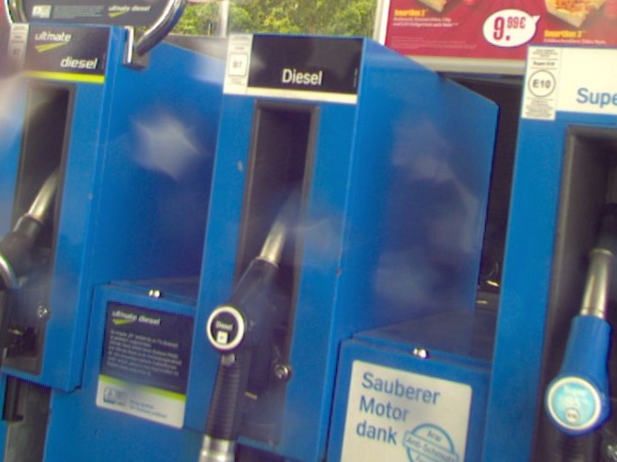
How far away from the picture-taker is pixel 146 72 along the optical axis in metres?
1.32

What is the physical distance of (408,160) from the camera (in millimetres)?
1322

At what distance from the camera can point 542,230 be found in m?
2.16

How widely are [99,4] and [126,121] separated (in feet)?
0.70

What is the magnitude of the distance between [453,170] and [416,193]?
181 millimetres

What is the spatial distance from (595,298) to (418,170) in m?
1.15

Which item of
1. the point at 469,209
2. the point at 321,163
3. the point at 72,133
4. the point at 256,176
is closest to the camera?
the point at 321,163

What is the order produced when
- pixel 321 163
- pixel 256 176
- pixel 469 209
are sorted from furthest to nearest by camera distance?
pixel 256 176, pixel 469 209, pixel 321 163

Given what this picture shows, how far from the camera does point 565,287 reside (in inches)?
93.7

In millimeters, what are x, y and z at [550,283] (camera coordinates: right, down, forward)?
(591, 121, 2362)

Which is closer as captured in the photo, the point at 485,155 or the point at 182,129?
the point at 182,129

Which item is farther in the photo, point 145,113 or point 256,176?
point 256,176

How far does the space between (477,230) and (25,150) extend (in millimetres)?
858

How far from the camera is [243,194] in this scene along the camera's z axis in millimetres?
1657

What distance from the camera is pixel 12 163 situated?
189cm

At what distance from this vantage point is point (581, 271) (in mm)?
2292

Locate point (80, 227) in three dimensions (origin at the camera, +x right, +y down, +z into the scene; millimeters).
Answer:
(-730, -11, 2918)

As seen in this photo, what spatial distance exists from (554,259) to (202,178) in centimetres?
109

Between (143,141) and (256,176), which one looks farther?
(256,176)

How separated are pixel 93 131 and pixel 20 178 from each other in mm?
651

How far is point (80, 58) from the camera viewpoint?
1325 millimetres

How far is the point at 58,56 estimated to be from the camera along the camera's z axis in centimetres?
144

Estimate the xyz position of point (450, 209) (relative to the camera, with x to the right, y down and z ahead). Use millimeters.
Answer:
(227, -35, 1522)
